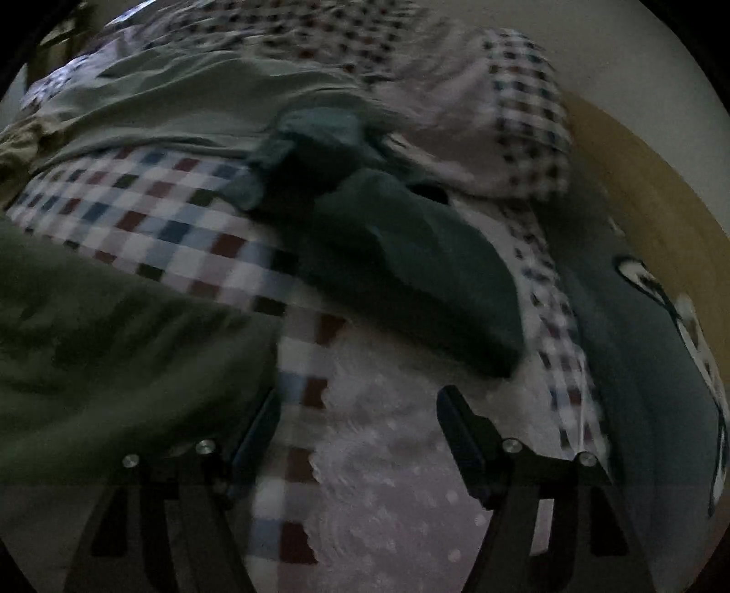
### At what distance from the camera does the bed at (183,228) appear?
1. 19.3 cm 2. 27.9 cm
1. 19.3 cm

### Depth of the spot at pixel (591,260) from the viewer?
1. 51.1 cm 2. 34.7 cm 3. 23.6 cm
2. 34.7 cm

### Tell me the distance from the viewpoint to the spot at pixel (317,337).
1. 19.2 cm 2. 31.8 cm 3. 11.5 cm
1. 19.2 cm

